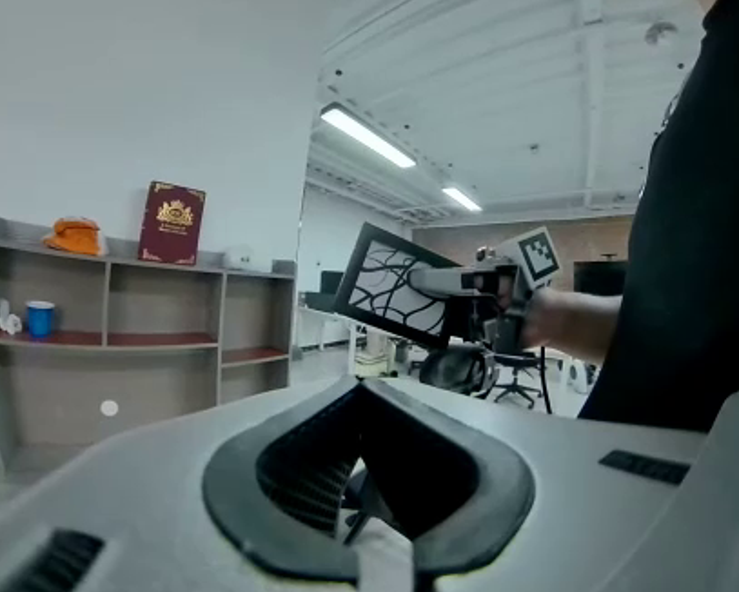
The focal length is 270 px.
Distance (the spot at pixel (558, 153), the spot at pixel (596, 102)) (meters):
1.21
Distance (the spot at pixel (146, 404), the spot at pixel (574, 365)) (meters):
3.77
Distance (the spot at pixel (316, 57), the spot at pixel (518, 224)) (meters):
5.14
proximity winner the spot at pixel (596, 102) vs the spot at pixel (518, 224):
spot at pixel (596, 102)
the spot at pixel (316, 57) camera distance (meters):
1.02
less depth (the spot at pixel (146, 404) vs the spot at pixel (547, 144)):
spot at pixel (146, 404)
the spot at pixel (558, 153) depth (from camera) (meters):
2.86
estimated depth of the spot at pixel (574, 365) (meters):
2.85
